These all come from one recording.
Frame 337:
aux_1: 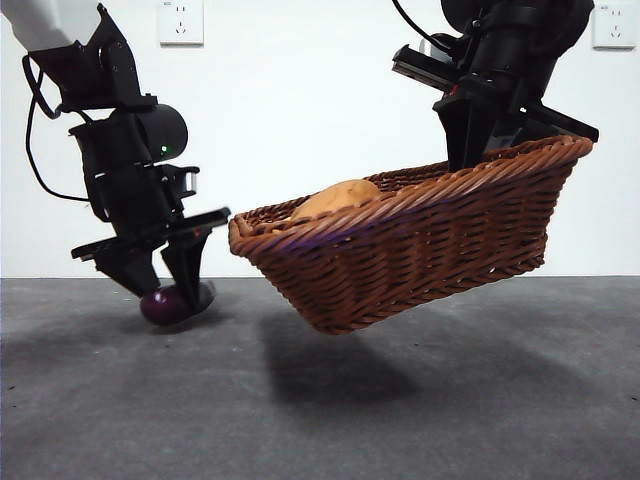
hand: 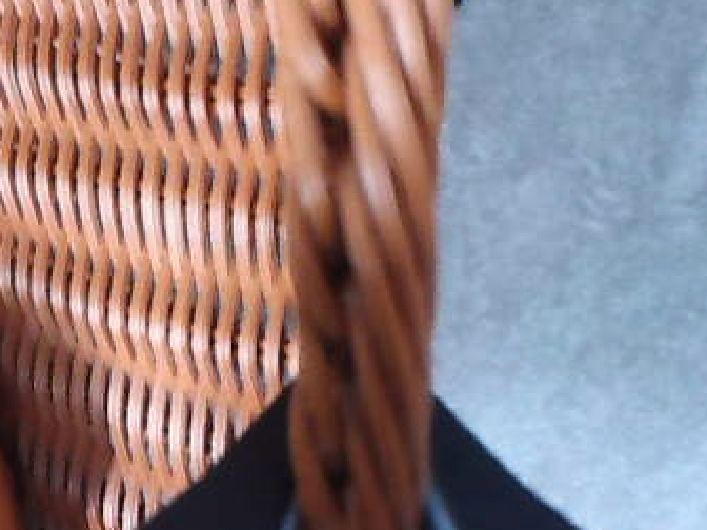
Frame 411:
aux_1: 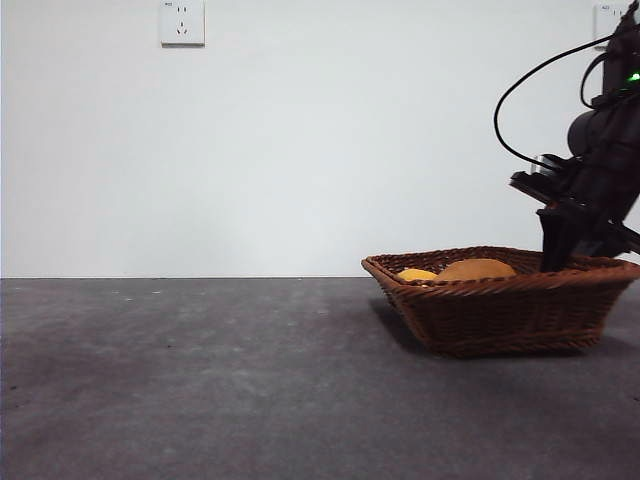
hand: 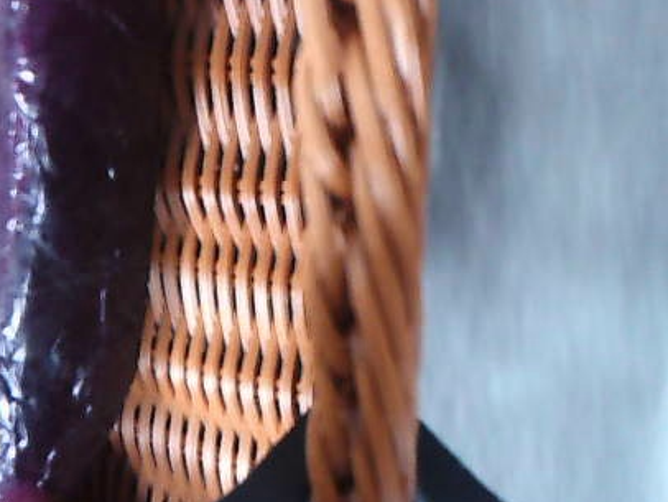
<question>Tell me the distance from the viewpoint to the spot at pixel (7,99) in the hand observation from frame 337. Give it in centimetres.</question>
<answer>That's 18.9 centimetres.</answer>
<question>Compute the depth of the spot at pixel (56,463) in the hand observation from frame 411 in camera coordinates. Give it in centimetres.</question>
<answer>13.9 centimetres from the camera.</answer>
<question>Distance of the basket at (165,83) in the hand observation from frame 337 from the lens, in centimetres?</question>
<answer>The depth is 17.0 centimetres.</answer>
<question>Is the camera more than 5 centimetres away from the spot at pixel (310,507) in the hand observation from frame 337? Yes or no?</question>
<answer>yes</answer>
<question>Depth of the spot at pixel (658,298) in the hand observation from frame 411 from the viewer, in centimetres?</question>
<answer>The depth is 15.0 centimetres.</answer>
